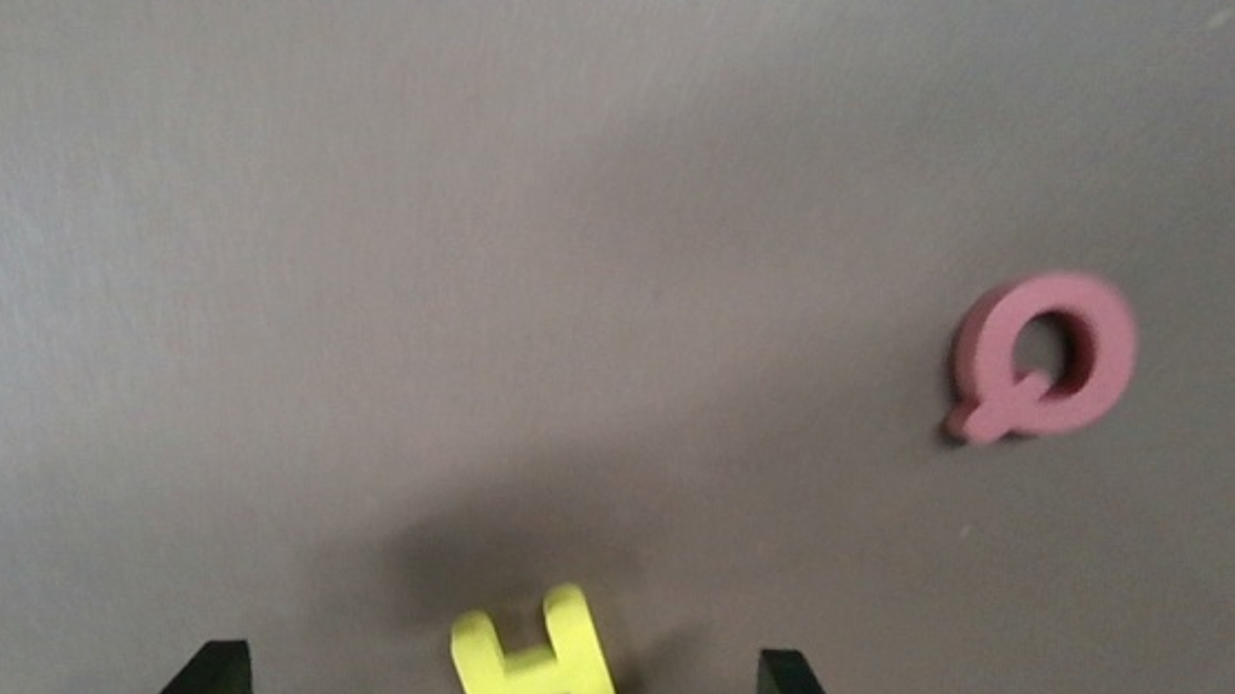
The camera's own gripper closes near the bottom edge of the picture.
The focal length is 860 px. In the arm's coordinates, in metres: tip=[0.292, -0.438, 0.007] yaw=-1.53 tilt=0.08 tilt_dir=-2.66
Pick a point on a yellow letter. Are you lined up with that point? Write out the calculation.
Yellow letter: at (504, 684)
Going straight down, the gripper lands at: (506, 666)
Error right in the image ≈ -0.001 m
Error up in the image ≈ -0.004 m
Image right, in the arm's axes = (cos(yaw), sin(yaw)) = (cos(-1.53), sin(-1.53)) = (0.041, -0.999)
Image up, in the arm's axes = (-sin(yaw), cos(yaw)) = (0.999, 0.041)
Move = error right * image right + error up * image up = -0.001 * (0.041, -0.999) + (-0.004) * (0.999, 0.041) = (-0.004, 0.001) m
Target = tip + move = (0.292, -0.438) + (-0.004, 0.001) = (0.288, -0.437) m
Distance to move = sqrt((-0.004)^2 + 0.001^2) = 0.004 m
Lined up (within 0.02 m)? 0.004 < 0.02, so yes
